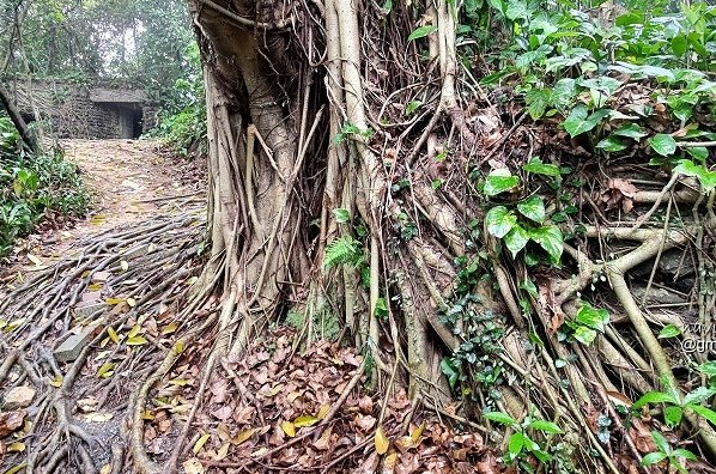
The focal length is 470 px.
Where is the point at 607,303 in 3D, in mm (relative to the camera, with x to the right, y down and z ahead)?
(1157, 313, 2215)

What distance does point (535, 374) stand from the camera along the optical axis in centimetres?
216

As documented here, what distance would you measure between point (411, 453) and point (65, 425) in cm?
209

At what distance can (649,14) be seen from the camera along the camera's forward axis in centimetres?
307

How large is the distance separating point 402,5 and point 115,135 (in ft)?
40.4

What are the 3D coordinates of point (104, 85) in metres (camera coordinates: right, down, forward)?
(-6.91, -4.11, 12.77)

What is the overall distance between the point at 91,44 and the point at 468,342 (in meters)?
14.8

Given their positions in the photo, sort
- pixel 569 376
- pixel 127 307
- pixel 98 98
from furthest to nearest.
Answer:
pixel 98 98
pixel 127 307
pixel 569 376

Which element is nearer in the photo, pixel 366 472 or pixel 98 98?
pixel 366 472

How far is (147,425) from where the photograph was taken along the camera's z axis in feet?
9.10

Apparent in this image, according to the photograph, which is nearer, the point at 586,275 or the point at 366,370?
the point at 586,275

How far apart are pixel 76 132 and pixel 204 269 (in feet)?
33.1

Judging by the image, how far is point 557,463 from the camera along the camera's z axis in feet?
6.42

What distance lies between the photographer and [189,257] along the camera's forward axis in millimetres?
4234

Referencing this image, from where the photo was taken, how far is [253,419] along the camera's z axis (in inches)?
107

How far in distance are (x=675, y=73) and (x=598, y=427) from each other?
1.59 m

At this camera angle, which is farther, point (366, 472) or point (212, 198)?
point (212, 198)

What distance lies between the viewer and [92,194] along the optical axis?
6.53 meters

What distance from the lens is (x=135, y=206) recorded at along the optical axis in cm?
648

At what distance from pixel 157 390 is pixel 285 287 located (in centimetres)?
109

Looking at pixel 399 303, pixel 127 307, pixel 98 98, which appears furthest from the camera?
pixel 98 98

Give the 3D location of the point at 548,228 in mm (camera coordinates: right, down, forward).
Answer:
(875, -37, 2199)

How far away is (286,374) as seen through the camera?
2969mm
